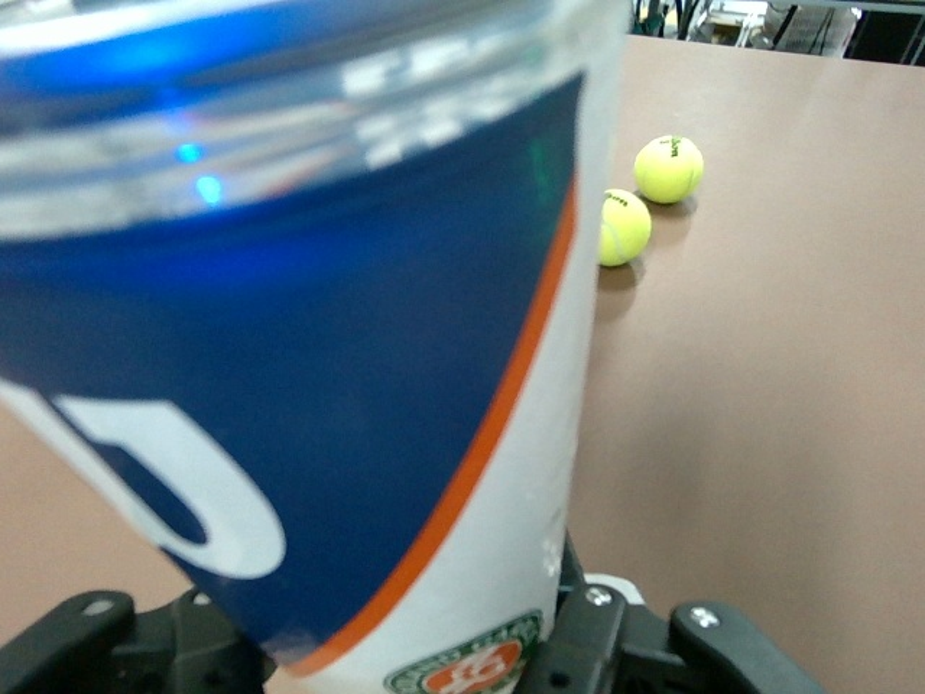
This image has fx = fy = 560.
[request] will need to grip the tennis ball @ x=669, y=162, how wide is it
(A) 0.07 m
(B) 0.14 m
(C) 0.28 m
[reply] (A) 0.07 m
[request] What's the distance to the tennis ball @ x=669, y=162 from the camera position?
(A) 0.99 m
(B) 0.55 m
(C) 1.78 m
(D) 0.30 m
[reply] (B) 0.55 m
